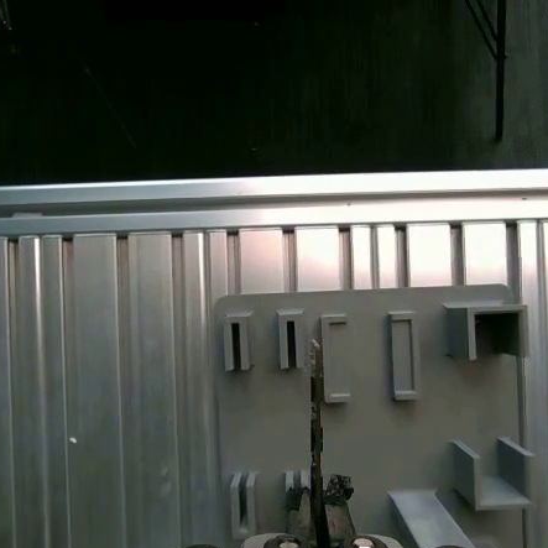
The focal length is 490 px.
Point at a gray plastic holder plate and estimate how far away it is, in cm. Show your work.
Position in the image: (421, 433)
Edges: (220, 433), (517, 425)
Apparent size = √((517 − 220)² + (433 − 425)²) = 297 px
Physical size ≈ 20.6 cm
Distance from the camera = focal length × physical size / apparent size = 490 × 20.6 / 297 = 34.0 cm
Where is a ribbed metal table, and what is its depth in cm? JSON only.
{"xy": [76, 372], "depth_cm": 34.7}
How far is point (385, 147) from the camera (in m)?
1.155
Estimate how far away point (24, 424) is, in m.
0.347
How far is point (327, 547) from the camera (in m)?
0.123
